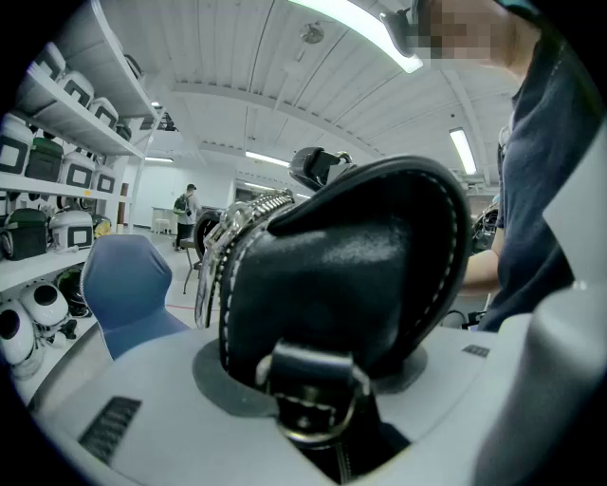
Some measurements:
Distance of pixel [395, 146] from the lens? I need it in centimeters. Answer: 222.6 cm
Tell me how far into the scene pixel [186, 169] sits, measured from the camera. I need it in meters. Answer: 3.559 m
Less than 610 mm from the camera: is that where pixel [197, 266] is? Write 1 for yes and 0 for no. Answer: 0
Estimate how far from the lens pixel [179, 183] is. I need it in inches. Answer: 139.0 in
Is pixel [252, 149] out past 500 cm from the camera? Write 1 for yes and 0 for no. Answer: 0
